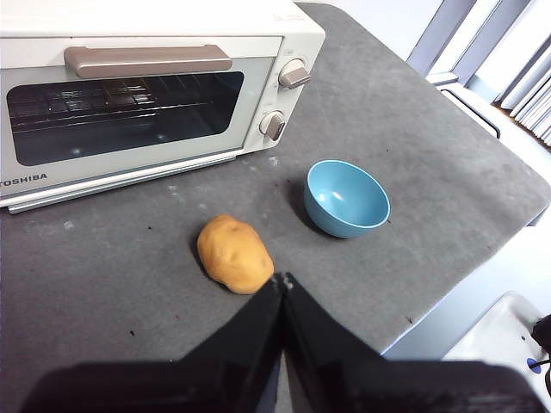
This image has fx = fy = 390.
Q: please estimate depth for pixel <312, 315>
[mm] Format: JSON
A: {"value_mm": 98}
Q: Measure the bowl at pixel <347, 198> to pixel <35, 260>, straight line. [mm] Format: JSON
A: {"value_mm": 389}
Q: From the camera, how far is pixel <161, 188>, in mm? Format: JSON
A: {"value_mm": 486}
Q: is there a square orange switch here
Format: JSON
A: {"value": false}
